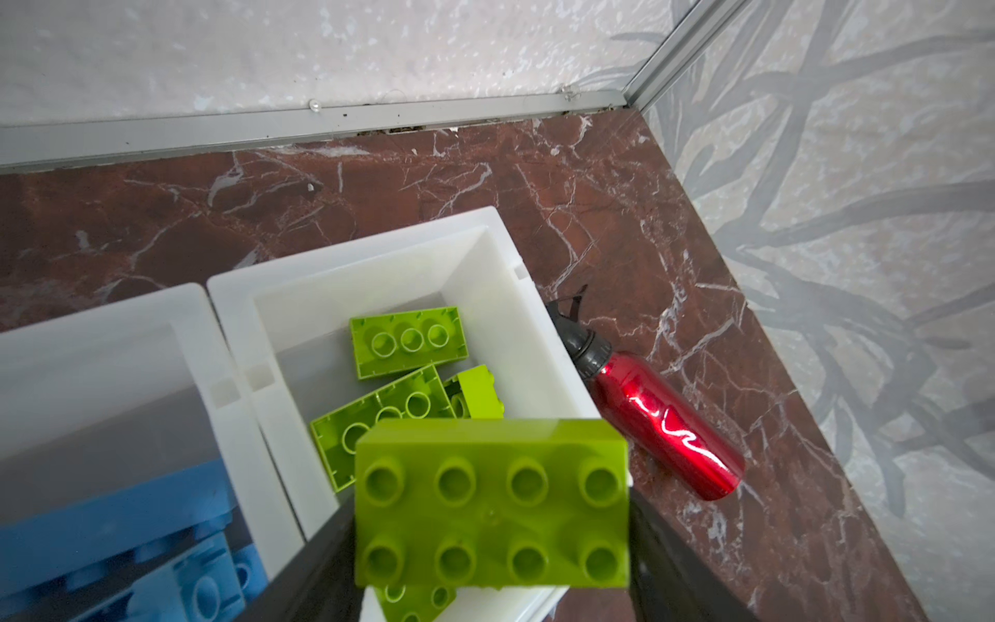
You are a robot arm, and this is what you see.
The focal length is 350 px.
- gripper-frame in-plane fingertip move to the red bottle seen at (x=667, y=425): 0.117 m right and 0.081 m down
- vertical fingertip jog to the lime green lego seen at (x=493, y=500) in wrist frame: 0.017 m up
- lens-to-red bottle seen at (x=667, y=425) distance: 0.232 m
